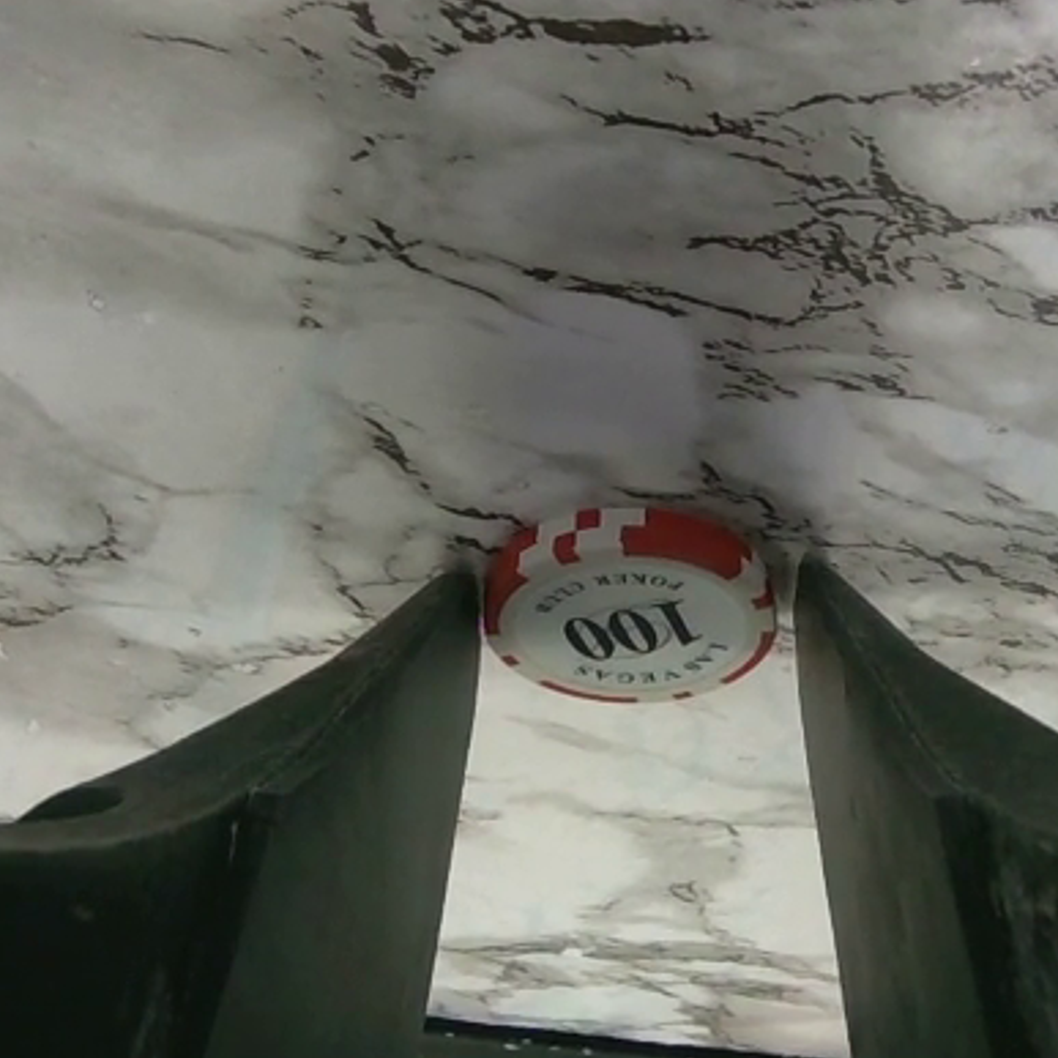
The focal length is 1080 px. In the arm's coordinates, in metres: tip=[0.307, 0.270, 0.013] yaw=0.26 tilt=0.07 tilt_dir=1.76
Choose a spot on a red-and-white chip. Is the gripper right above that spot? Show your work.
Red-and-white chip: pixel (613, 605)
Going straight down, the gripper lands at: (636, 590)
Gap right in the image ≈ -0.003 m
Gap up in the image ≈ 0.006 m
Image right, in the arm's axes = (cos(yaw), sin(yaw)) = (cos(0.26), sin(0.26)) = (0.966, 0.257)
Image up, in the arm's axes = (-sin(yaw), cos(yaw)) = (-0.257, 0.966)
Move = gap right × image right + gap up × image up = -0.003 × (0.966, 0.257) + 0.006 × (-0.257, 0.966) = (-0.004, 0.005) m
Target = tip + move = (0.307, 0.270) + (-0.004, 0.005) = (0.303, 0.275) m
Length of the move = √((-0.004)² + 0.005²) = 0.006 m
Lined up (within 0.02 m)? 0.006 < 0.02, so yes
